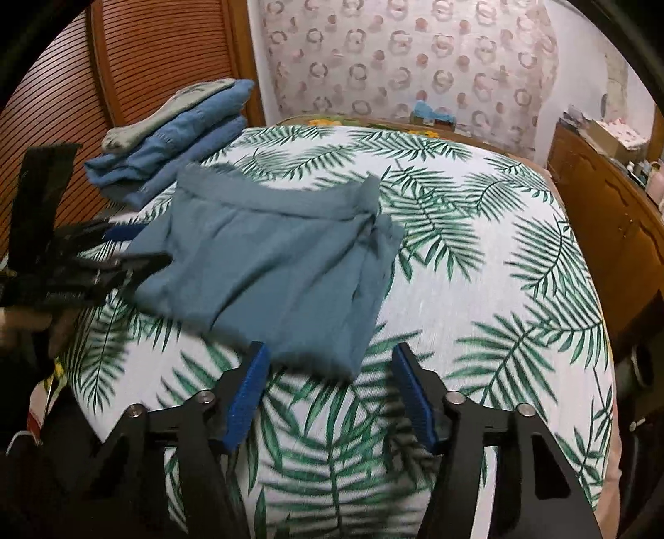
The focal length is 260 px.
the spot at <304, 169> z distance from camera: 11.5 inches
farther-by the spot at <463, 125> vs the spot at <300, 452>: 50.8 inches
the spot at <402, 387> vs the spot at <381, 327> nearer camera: The spot at <402, 387>
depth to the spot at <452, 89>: 48.6 inches
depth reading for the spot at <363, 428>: 4.7 inches
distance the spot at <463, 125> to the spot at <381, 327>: 76.7 inches
